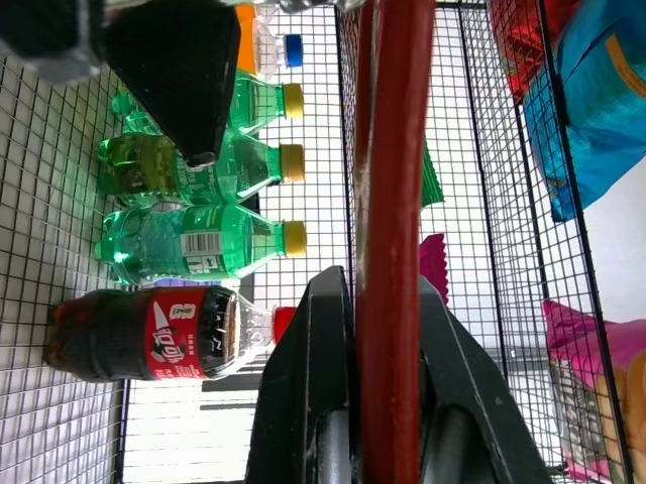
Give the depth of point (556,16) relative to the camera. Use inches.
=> 12.0
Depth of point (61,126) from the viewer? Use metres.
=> 0.257
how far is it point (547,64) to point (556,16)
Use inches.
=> 1.5
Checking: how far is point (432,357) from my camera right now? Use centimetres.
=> 6.4
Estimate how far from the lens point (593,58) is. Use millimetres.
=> 255
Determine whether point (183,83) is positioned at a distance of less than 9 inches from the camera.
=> Yes
